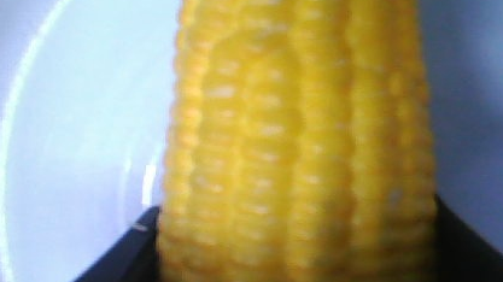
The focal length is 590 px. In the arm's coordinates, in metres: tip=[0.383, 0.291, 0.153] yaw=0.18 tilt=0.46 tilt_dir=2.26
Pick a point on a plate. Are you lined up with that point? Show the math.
Plate: at (41, 88)
Spot straight below the gripper: (298, 246)
Error right in the image ≈ -0.070 m
Error up in the image ≈ 0.034 m
Image right, in the arm's axes = (cos(yaw), sin(yaw)) = (cos(0.18), sin(0.18)) = (0.984, 0.179)
Image up, in the arm's axes = (-sin(yaw), cos(yaw)) = (-0.179, 0.984)
Move = error right × image right + error up × image up = -0.070 × (0.984, 0.179) + 0.034 × (-0.179, 0.984) = (-0.075, 0.021) m
Target = tip + move = (0.383, 0.291) + (-0.075, 0.021) = (0.308, 0.312) m
Length of the move = √((-0.075)² + 0.021²) = 0.078 m
Lined up (within 0.02 m)? 0.078 ≥ 0.02, so no
